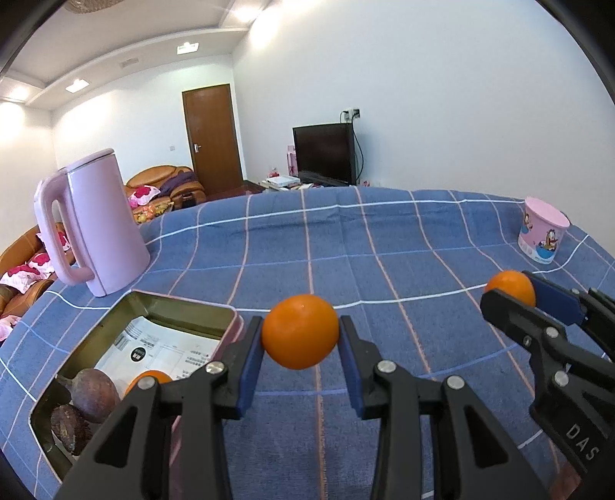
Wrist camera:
Check this for me: is the orange at (300, 329) wider than 2 cm?
A) No
B) Yes
=> B
Pretend the robot grabs the blue checked cloth at (406, 262) and brings it to the pink kettle. Does the gripper carry it left or right in the frame?
A) right
B) left
=> B
From the pink kettle, which vertical direction in the image leads to the orange at (300, 329)? Select up or down.
A) up
B) down
=> B
To get the blue checked cloth at (406, 262) over to the orange at (300, 329), would it have to move closer to the camera or farther from the camera?
A) farther
B) closer
=> B
I need the blue checked cloth at (406, 262) at the orange at (300, 329). Do I move it left or right in the picture?
A) right
B) left
=> B
quick depth q: does the orange at (300, 329) need to go farther from the cam or closer to the cam to get to the pink kettle?
A) farther
B) closer
=> A
